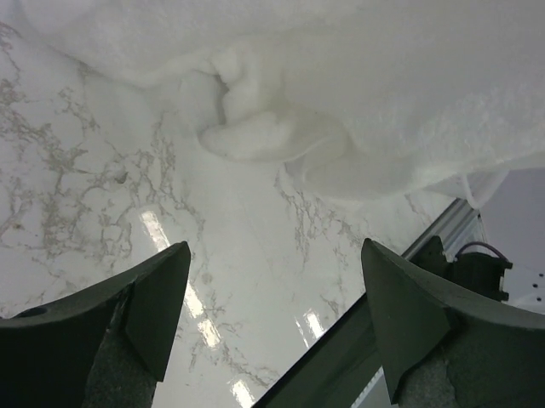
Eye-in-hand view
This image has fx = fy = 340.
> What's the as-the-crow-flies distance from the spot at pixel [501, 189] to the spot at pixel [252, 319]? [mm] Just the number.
657
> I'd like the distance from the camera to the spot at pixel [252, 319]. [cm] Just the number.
40.1
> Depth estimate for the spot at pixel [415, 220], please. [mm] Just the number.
627
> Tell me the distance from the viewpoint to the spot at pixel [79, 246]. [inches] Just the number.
11.6
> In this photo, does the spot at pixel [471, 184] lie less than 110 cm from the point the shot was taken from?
Yes
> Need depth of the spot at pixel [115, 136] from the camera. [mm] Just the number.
317
